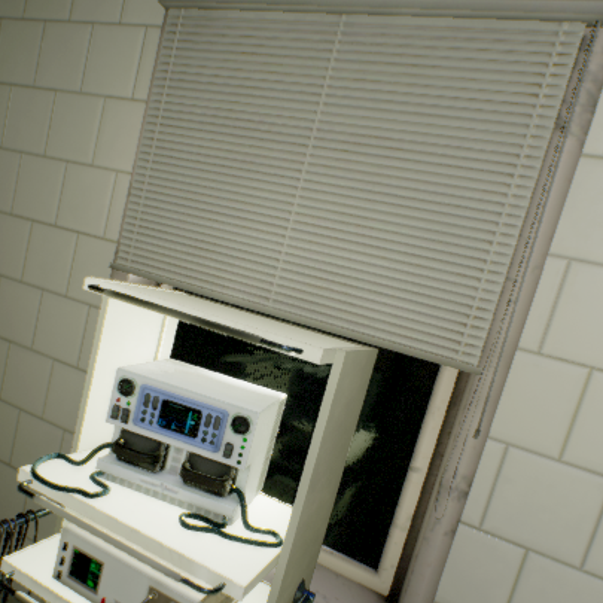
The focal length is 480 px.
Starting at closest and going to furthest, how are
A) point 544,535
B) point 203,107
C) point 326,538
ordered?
point 544,535 < point 326,538 < point 203,107

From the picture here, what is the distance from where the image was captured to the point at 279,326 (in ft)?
3.55

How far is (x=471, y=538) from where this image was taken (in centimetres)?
125

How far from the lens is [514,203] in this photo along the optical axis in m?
1.26

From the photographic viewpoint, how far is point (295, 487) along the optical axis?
157cm

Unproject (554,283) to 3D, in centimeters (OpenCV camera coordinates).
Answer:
(65, -4, 124)

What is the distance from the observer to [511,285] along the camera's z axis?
1256 millimetres

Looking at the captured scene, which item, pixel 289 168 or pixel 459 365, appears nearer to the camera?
pixel 459 365

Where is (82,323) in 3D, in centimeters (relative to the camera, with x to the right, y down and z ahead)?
(-83, 10, 180)

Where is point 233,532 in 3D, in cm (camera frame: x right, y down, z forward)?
(-14, 48, 93)

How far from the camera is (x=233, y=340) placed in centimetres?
171

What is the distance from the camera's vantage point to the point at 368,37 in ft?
4.72

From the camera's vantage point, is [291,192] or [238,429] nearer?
[238,429]

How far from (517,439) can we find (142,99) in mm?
1650

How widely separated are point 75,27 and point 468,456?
2044mm

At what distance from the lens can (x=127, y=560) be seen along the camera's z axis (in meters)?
0.88

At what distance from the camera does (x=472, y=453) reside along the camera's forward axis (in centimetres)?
125

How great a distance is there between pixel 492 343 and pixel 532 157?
0.47 metres

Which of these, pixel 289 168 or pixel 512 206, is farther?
pixel 289 168

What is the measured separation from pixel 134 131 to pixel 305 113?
2.21 feet

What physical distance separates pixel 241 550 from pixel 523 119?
47.8 inches

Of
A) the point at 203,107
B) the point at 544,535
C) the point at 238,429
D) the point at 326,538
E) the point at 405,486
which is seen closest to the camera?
the point at 238,429

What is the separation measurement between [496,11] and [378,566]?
5.19 ft
